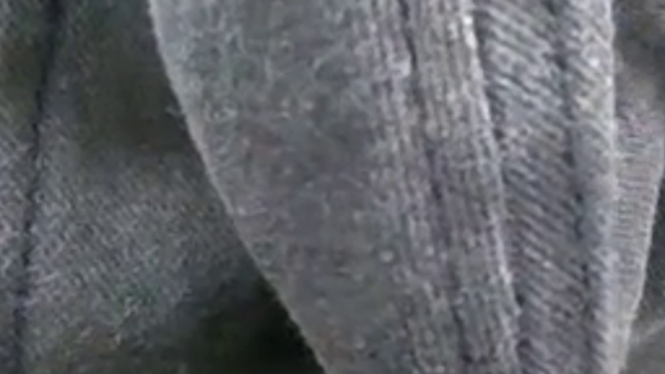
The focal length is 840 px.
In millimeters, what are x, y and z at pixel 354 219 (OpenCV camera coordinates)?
(2, 3, 81)

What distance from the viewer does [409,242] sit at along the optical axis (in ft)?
0.261

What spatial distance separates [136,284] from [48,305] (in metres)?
0.010

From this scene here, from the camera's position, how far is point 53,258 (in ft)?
0.327

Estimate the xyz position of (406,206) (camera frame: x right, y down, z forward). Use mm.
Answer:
(7, 2, 79)

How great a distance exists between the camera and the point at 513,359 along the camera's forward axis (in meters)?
0.080

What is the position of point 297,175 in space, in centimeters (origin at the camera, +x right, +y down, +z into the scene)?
(-0.3, -0.1, 8.2)

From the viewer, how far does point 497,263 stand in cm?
7.9

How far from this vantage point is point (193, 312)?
0.103 m

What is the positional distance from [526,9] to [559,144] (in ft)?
0.042

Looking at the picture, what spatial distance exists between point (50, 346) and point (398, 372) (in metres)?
0.043

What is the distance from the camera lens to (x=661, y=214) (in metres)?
0.104

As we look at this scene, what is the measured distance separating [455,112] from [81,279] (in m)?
0.050

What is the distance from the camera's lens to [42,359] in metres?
0.099

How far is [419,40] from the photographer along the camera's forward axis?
7.7 cm

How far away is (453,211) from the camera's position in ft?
0.257

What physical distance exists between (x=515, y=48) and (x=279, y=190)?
26 millimetres

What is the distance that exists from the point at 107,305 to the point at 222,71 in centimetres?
3.4
